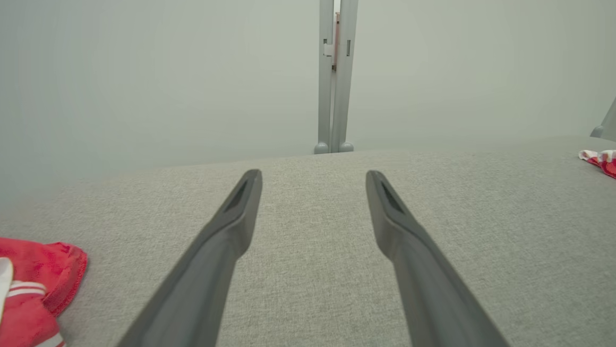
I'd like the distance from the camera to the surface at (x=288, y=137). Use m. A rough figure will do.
About 0.69 m.
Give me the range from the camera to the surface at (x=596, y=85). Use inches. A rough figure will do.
About 29 in.
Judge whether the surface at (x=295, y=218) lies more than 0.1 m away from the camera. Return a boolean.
True
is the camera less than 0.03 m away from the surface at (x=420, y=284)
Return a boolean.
False
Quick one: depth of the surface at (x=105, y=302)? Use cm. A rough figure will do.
About 19 cm.
